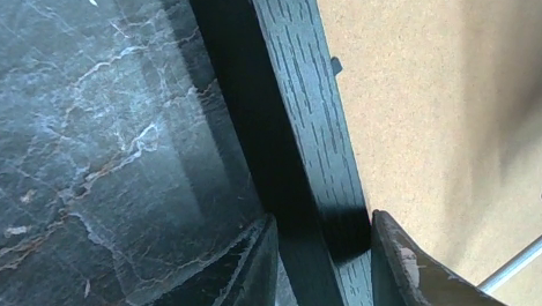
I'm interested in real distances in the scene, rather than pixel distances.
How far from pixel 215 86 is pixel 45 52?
41mm

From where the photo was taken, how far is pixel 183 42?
0.126 meters

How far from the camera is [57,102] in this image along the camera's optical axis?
0.111 meters

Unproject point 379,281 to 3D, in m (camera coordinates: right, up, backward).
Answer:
(0.026, -0.030, -0.115)

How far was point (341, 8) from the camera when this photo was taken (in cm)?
14.5

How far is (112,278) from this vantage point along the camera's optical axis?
0.411 feet

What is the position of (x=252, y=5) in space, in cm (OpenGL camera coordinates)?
(-0.4, 3.2, -11.1)

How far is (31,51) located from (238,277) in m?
0.062

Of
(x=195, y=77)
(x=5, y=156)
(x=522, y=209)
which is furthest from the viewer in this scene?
(x=522, y=209)

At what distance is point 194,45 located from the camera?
5.05 inches

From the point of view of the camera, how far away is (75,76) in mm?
113

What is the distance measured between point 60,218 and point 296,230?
0.198 ft

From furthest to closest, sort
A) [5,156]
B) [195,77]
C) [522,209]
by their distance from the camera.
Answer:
[522,209] → [195,77] → [5,156]

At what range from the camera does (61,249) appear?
0.383 feet

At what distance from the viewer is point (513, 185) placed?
0.784ft

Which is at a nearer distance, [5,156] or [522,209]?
[5,156]

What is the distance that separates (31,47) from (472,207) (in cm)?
18.2

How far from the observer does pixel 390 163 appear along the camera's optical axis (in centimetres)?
17.4

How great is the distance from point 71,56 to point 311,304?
3.95 inches

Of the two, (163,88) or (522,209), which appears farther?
(522,209)

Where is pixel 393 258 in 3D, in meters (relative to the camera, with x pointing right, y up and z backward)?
(0.026, -0.022, -0.101)

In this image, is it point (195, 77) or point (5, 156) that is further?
point (195, 77)

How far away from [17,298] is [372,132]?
0.359 ft
